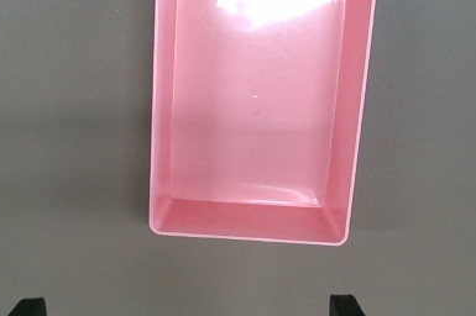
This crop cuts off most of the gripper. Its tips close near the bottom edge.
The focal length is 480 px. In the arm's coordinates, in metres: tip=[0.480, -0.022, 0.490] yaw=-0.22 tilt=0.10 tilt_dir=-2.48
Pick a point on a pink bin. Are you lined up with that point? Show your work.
Pink bin: at (357, 98)
Going straight down, the gripper lands at: (231, 104)
Gap right in the image: about 0.150 m
Gap up in the image: about 0.019 m
Image right, in the arm's axes = (cos(yaw), sin(yaw)) = (cos(-0.22), sin(-0.22)) = (0.976, -0.218)
Image up, in the arm's axes = (-sin(yaw), cos(yaw)) = (0.218, 0.976)
Move = gap right * image right + gap up * image up = 0.150 * (0.976, -0.218) + 0.019 * (0.218, 0.976) = (0.151, -0.014) m
Target = tip + move = (0.480, -0.022) + (0.151, -0.014) = (0.631, -0.036) m
Distance to move = sqrt(0.151^2 + (-0.014)^2) = 0.152 m
Lined up (within 0.02 m)? 0.152 >= 0.02, so no
